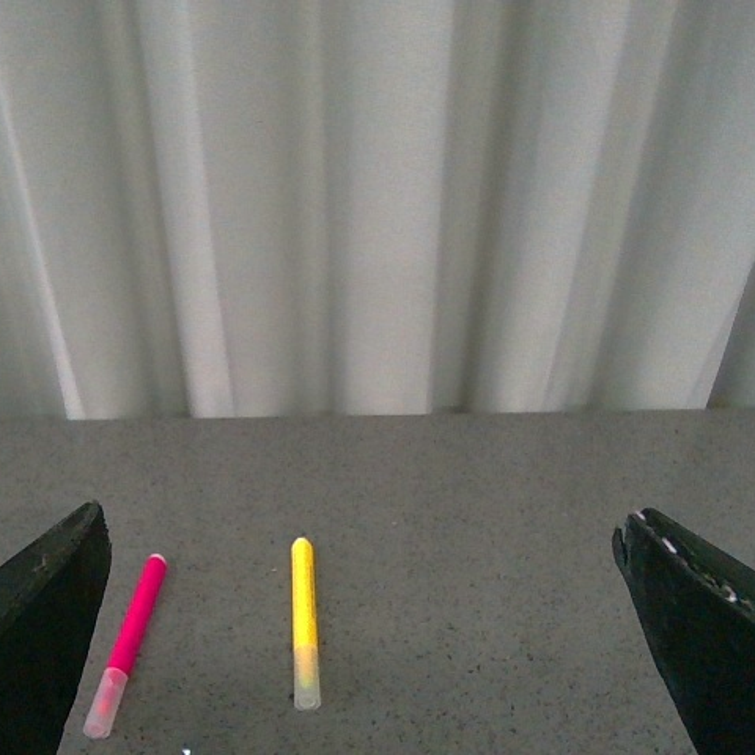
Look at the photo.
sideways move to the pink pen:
Left 4.9 inches.
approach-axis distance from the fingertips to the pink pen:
5.2 inches.
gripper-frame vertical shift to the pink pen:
Down 10.7 inches.
